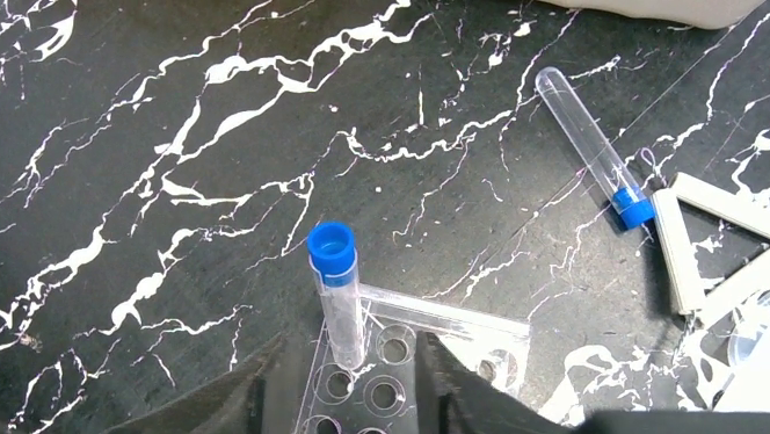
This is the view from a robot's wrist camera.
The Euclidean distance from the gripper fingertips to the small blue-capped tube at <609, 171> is fifteen centimetres.
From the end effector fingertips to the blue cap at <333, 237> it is three centimetres.
